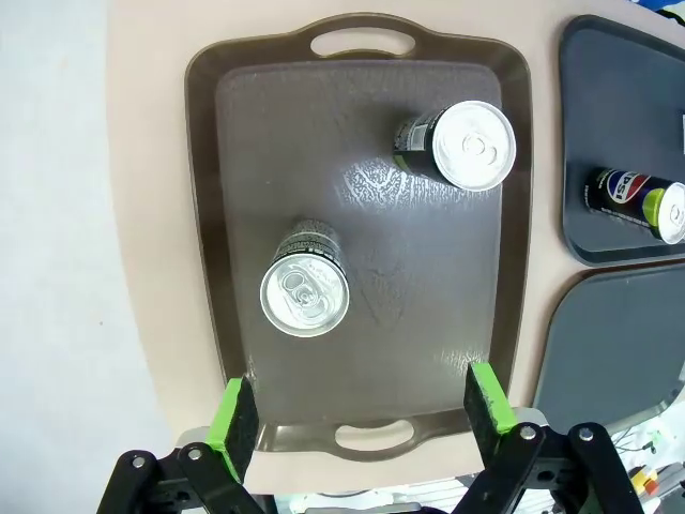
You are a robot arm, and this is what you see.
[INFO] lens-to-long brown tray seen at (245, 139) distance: 30.4 cm
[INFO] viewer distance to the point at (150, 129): 29.6 cm
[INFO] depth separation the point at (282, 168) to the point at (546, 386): 9.0 cm
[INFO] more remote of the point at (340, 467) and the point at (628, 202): the point at (340, 467)
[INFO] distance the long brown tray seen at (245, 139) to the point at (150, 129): 8.8 cm
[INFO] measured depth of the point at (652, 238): 35.9 cm
